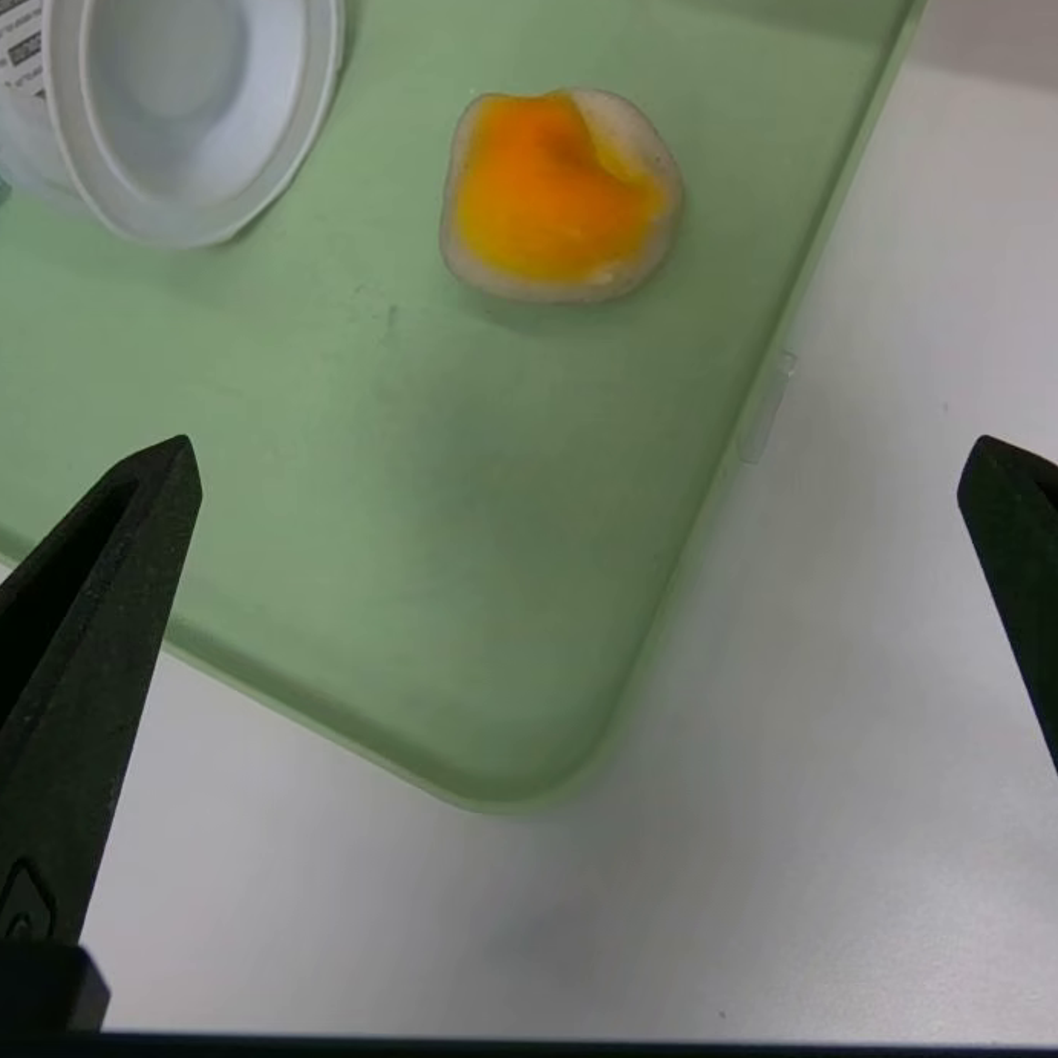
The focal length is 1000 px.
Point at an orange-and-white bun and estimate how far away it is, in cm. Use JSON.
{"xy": [561, 202], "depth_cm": 24.0}
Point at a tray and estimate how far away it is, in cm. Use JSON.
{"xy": [464, 447], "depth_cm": 27.8}
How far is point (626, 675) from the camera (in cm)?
25.4
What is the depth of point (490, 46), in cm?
29.7
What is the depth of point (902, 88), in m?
0.263
